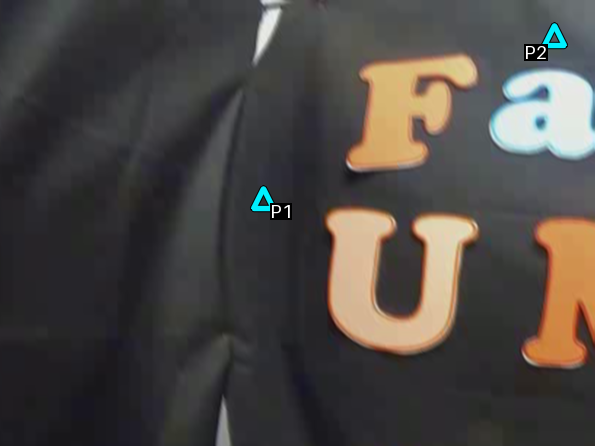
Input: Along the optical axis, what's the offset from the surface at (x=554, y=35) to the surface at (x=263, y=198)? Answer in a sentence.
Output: The camera's distance to the surface at (x=263, y=198) is greater than its distance to the surface at (x=554, y=35) by 27.0 cm.
